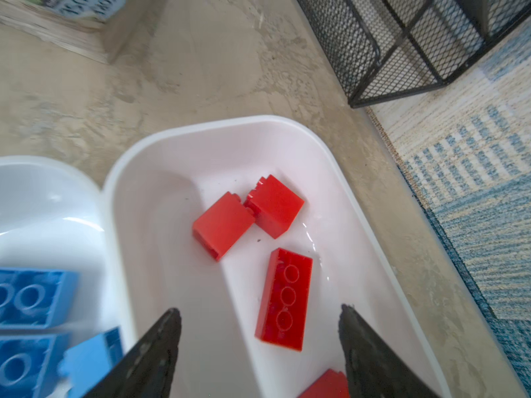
1. Sweeping the blue lego at pixel x=15, y=292 away from the red lego at pixel x=284, y=296 means moving it which way in the image, left or right? Return JSON.
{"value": "left"}
2. If the blue lego at pixel x=15, y=292 were pushed directly toward the centre of the photo, which way would it move in the image, right or left? Return JSON.
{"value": "right"}
